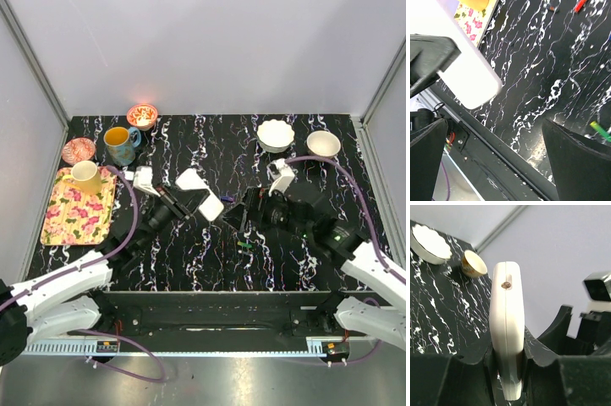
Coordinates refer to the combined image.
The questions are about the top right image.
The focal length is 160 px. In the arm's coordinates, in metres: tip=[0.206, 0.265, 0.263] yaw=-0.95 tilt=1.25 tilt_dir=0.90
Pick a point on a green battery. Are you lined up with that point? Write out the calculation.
Green battery: at (601, 130)
Where the gripper would land if lowered vertically: (573, 137)
Gap right in the picture ≈ 0.052 m
Gap up in the picture ≈ 0.008 m
Picture right, in the arm's axes = (cos(yaw), sin(yaw)) = (cos(-0.95), sin(-0.95)) = (0.582, -0.813)
Picture up, in the arm's axes = (-sin(yaw), cos(yaw)) = (0.813, 0.582)
Move = gap right × picture right + gap up × picture up = 0.052 × (0.582, -0.813) + 0.008 × (0.813, 0.582) = (0.037, -0.038) m
Target = tip + move = (0.206, 0.265) + (0.037, -0.038) = (0.243, 0.227) m
Distance to move = √(0.037² + (-0.038)²) = 0.053 m
Lined up (within 0.02 m)? 0.053 ≥ 0.02, so no
